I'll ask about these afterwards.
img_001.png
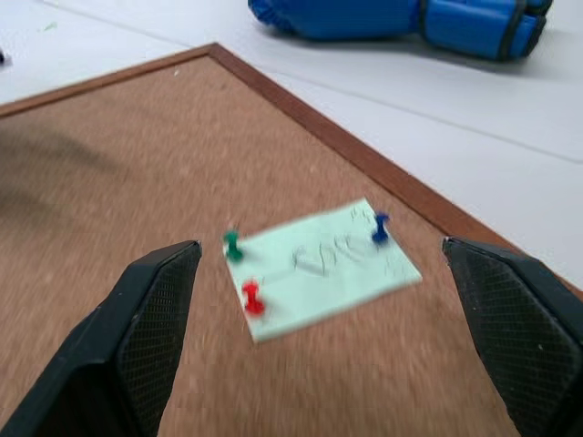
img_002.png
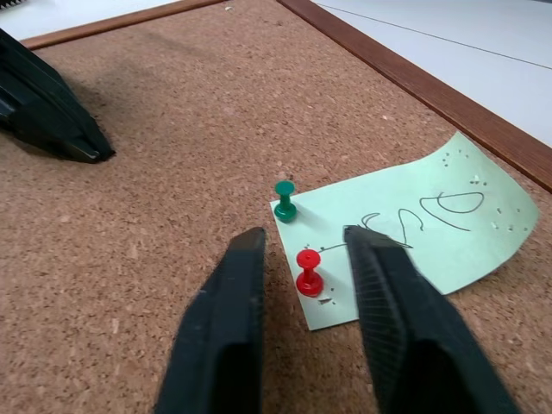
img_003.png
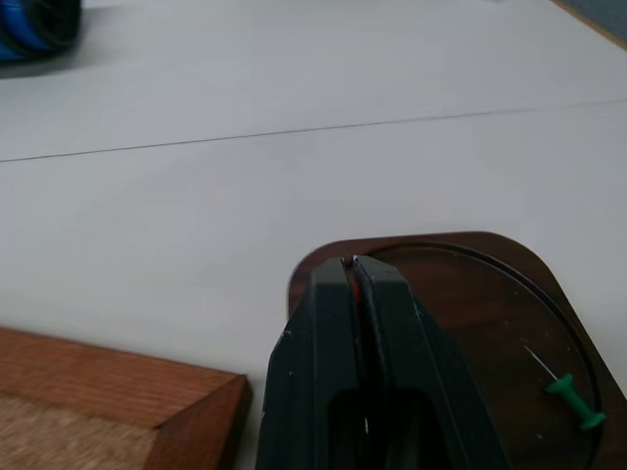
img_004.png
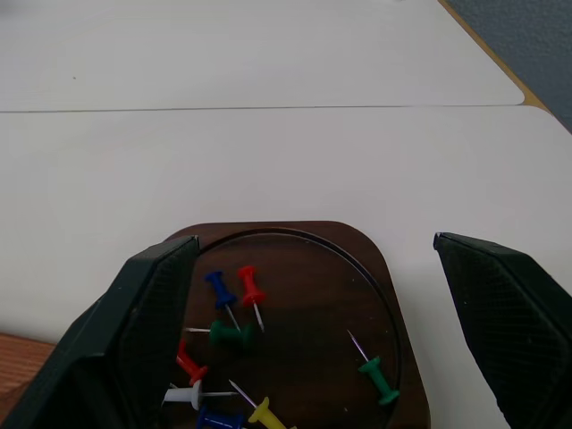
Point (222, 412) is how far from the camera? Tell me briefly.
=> 12.0 centimeters, roughly.
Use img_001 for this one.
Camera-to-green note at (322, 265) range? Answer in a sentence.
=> It's roughly 16.4 centimeters from the lens.
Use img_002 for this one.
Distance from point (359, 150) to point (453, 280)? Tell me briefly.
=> Around 6.5 centimeters.
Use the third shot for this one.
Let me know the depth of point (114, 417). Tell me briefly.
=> 11.1 centimeters, roughly.
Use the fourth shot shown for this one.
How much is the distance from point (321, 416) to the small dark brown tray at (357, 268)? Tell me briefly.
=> Somewhere around 5.8 centimeters.
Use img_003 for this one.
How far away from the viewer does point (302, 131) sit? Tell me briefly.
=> Estimated at 23.0 centimeters.
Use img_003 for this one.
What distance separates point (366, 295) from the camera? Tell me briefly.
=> Roughly 7.7 centimeters.
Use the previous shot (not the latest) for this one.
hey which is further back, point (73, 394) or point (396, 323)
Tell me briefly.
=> Looks like point (73, 394).
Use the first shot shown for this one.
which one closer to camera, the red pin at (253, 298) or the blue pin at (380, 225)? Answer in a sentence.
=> I'd say the red pin.
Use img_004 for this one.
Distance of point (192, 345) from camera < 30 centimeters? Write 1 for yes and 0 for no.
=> 1
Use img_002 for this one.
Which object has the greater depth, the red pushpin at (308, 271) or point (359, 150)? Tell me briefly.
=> Point (359, 150), by depth.
